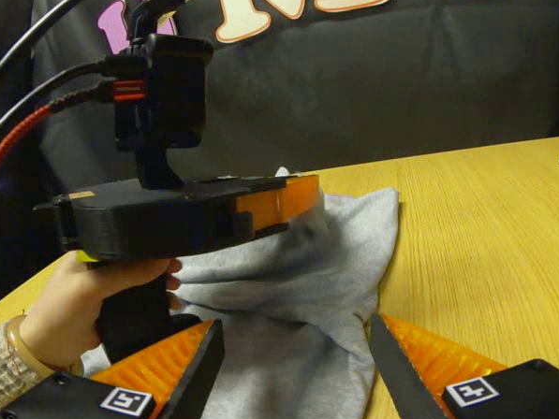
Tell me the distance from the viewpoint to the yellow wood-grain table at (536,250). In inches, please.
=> 7.9 inches
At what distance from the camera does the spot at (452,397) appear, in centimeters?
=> 6.3 centimeters
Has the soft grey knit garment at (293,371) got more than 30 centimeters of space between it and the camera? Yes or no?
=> no
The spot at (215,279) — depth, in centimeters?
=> 31.5 centimeters
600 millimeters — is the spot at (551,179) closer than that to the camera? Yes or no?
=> yes
